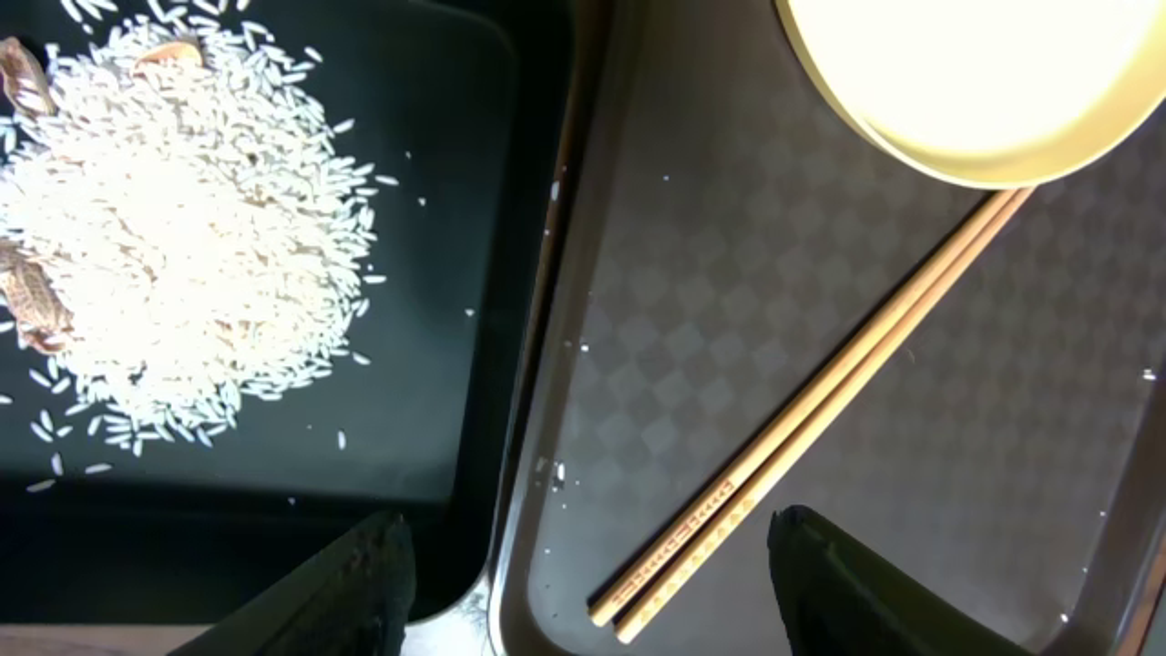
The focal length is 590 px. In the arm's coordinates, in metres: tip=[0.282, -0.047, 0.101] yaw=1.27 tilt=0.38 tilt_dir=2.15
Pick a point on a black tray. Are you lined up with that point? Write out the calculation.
Black tray: at (152, 543)
Spot straight below the gripper: (512, 395)
Error right in the image ≈ -0.105 m
Error up in the image ≈ -0.043 m
Image right, in the arm's axes = (cos(yaw), sin(yaw)) = (cos(1.27), sin(1.27)) = (0.296, 0.955)
Image up, in the arm's axes = (-sin(yaw), cos(yaw)) = (-0.955, 0.296)
Move = error right · image right + error up · image up = -0.105 · (0.296, 0.955) + (-0.043) · (-0.955, 0.296) = (0.010, -0.113) m
Goal = tip + move = (0.282, -0.047) + (0.010, -0.113) = (0.292, -0.160) m
Length of the move = √(0.010² + (-0.113)²) = 0.113 m
Lined up (within 0.02 m)? 0.113 ≥ 0.02, so no
